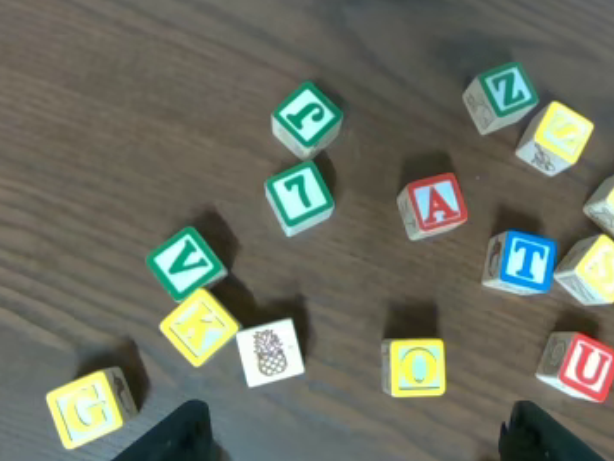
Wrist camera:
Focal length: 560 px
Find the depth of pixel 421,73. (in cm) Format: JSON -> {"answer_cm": 35.9}
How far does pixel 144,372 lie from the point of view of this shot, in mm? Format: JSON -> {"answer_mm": 321}
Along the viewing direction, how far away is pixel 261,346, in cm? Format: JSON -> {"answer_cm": 29.6}
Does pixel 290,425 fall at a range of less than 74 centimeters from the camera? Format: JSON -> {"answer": true}
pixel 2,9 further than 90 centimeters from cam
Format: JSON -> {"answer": false}
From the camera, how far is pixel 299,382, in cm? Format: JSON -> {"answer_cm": 32.3}
